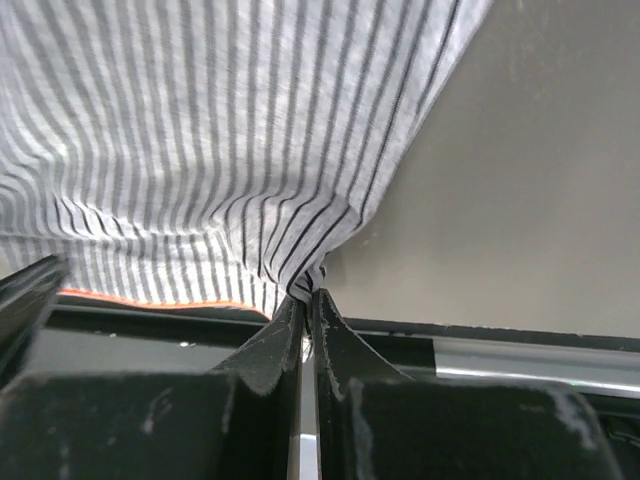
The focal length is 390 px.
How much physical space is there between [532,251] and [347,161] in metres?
0.076

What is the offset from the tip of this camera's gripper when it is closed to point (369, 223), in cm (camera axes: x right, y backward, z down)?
(2.2, 0.2, -2.8)

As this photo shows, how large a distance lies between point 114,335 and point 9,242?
0.342 feet

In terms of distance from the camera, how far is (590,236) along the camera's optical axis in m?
0.133

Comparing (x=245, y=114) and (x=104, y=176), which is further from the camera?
(x=104, y=176)

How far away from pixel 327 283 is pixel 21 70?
0.134 m

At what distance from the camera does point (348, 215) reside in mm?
142

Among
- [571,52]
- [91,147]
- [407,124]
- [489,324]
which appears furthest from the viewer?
[489,324]

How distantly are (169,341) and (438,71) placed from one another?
0.724 feet

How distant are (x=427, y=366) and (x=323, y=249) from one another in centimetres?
10.6

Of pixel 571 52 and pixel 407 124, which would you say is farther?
pixel 407 124

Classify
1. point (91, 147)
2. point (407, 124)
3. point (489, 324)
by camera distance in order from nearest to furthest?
point (407, 124) → point (91, 147) → point (489, 324)

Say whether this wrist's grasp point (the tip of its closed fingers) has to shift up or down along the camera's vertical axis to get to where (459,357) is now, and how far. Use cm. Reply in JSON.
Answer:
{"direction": "down", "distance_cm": 4.1}

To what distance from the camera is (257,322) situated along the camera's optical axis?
9.35 inches

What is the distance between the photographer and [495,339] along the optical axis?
0.688 ft

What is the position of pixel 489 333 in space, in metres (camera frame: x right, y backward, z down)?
(0.090, -0.208, 0.048)

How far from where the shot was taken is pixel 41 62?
0.122 meters

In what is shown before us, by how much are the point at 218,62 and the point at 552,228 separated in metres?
0.122

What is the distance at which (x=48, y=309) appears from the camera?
16.5 cm

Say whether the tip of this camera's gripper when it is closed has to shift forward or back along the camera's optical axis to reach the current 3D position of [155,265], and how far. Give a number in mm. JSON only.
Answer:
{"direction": "forward", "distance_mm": 26}

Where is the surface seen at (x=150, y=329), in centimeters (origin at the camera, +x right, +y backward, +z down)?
(-11.0, -25.3, 5.6)

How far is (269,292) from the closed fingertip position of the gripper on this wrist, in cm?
2.9

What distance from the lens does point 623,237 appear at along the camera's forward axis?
0.429 ft

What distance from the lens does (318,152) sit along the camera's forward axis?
0.129 meters

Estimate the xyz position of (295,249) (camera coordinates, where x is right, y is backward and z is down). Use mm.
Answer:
(-9, -150, 2)

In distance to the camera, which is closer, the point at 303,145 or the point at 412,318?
the point at 303,145

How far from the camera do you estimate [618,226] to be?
0.128 meters
